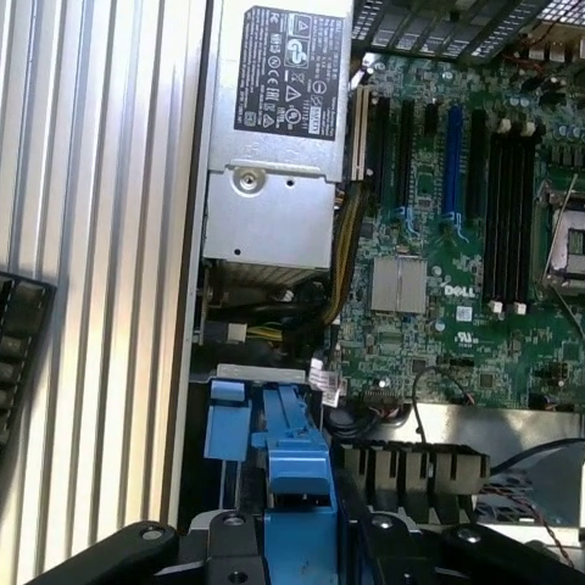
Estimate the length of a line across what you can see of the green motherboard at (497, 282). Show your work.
Actual size ≈ 28.3 cm
Endpoints: (487, 404), (517, 67)
Size in the image = √((517 - 487)² + (404 - 67)²) = 338 px
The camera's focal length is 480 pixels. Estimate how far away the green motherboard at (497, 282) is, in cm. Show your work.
Depth = focal length × actual size / size in the image = 480 × 28.3 / 338 = 40.2 cm
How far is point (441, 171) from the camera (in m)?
0.392
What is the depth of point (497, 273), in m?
0.387
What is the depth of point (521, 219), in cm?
39.2
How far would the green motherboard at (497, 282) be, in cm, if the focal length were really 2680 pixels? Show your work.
Depth = focal length × actual size / size in the image = 2680 × 28.3 / 338 = 224.4 cm
